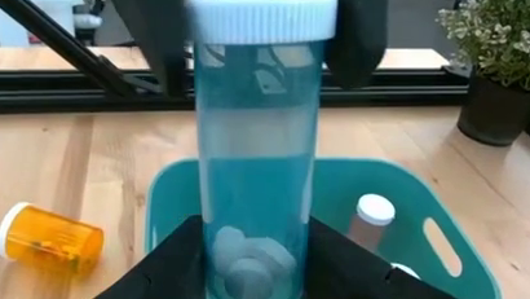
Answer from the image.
### Is the small medicine bottle at pixel 53,242 more than 8.1cm in width?
no

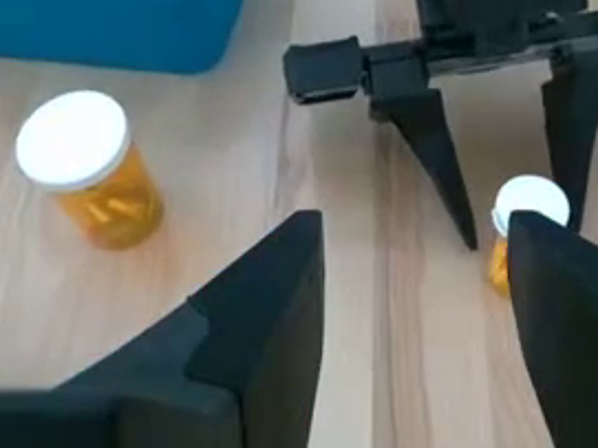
### Is the white round cap at pixel 71,144 more than 10cm in width?
no

